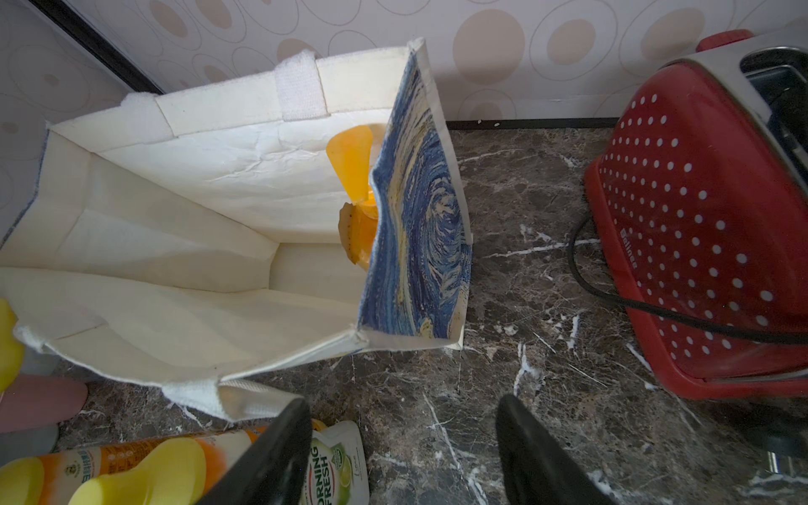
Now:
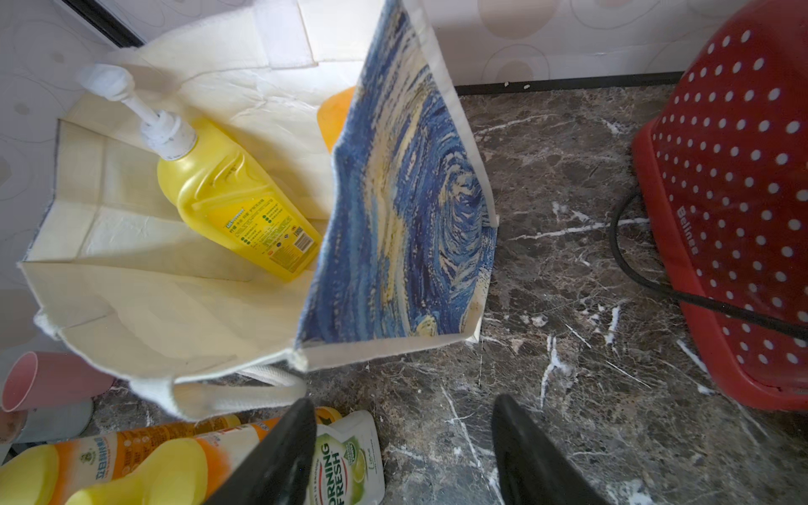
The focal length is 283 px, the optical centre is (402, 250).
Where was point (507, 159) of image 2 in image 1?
[481, 186]
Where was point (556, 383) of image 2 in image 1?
[526, 386]
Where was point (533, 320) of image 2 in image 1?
[505, 329]
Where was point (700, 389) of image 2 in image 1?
[646, 386]
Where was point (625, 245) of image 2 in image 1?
[581, 262]
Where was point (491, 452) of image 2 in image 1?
[470, 454]
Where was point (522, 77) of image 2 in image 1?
[492, 116]
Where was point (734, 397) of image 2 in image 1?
[672, 390]
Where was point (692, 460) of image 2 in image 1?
[642, 449]
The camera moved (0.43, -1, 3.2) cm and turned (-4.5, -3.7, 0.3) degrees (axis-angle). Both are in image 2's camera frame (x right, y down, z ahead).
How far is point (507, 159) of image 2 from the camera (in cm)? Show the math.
Match in image 1: (481, 186)
Lens distortion: small
Without the rotation = (481, 186) rotated by (4.5, 3.7, -0.3) degrees = (503, 160)
Parallax in x = 503 - 507 = -4 px, too small to triangulate
Estimated depth: about 39.9 cm
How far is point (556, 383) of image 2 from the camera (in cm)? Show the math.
Match in image 1: (526, 386)
Lens distortion: small, but non-square pixels can throw off triangulation
Estimated depth: about 29.9 cm
